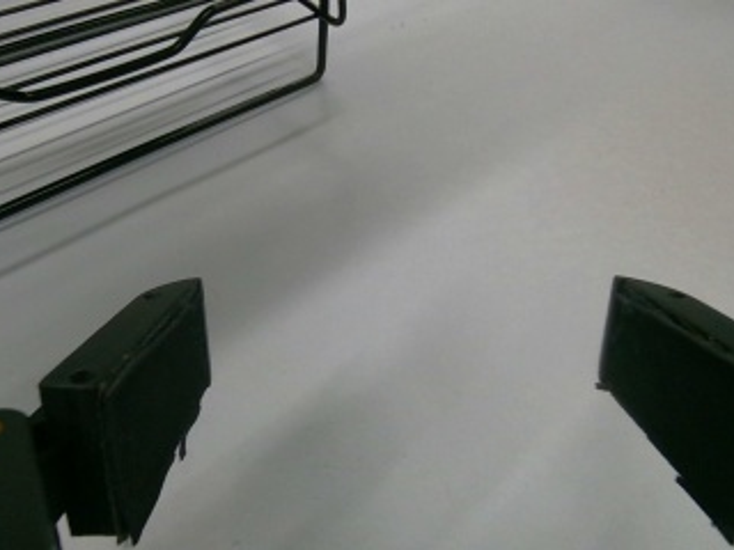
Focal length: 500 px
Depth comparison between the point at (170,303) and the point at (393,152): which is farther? The point at (393,152).
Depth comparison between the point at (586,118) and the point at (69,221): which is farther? The point at (586,118).
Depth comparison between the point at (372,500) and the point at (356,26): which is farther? The point at (356,26).
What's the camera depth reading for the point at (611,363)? 94 mm.
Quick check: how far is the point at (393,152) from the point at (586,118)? 97 mm.
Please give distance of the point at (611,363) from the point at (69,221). 180 mm.
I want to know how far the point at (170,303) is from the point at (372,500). 79 mm.
